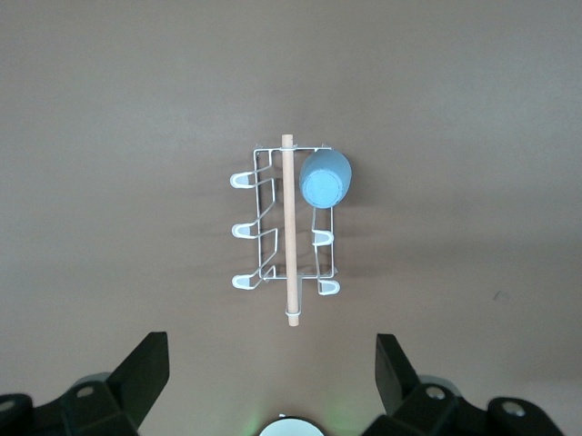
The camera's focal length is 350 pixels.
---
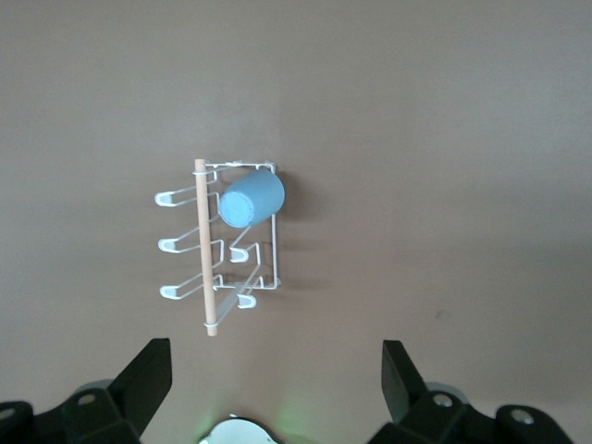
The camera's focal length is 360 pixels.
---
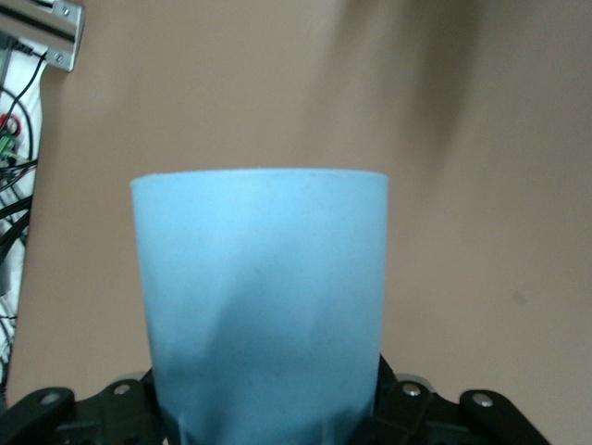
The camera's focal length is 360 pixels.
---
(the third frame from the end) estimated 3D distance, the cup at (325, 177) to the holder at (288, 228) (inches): 3.1
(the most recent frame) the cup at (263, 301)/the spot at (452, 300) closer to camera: cup at (263, 301)
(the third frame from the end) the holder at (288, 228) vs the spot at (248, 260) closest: holder at (288, 228)
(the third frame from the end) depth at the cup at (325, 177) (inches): 17.7
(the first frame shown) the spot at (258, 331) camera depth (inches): 26.3
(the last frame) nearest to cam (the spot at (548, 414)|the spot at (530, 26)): spot at (530, 26)
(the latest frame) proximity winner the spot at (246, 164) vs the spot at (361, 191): spot at (361, 191)
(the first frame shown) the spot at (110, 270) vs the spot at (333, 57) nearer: spot at (333, 57)
